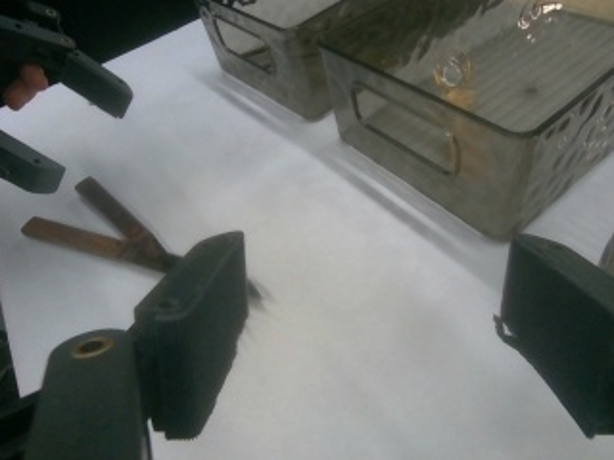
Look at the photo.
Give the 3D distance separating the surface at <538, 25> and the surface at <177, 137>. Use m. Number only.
0.328
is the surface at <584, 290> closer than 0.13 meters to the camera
Yes
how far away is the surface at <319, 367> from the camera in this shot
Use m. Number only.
0.205
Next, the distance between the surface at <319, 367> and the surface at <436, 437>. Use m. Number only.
0.062
